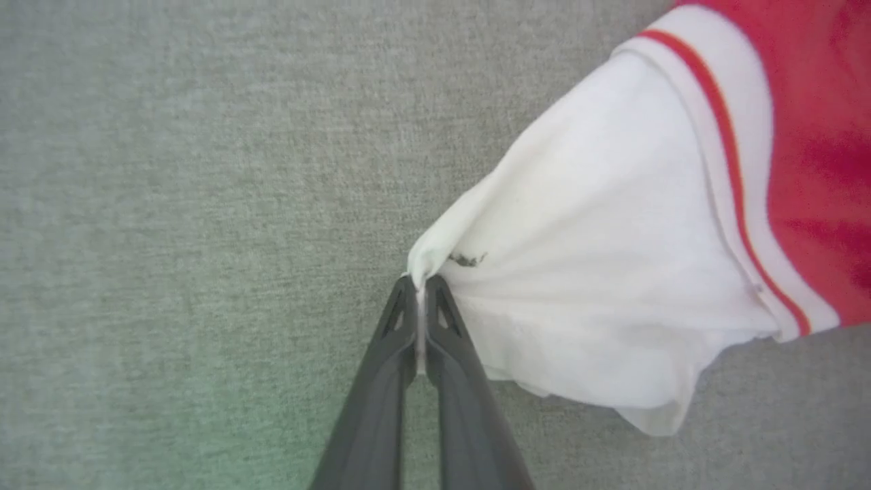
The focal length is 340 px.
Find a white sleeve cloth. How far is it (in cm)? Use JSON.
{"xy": [590, 271], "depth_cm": 9.5}
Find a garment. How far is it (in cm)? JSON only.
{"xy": [624, 252], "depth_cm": 9.6}
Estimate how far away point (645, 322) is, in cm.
9.6
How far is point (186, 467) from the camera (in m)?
0.08
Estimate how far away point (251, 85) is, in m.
0.09
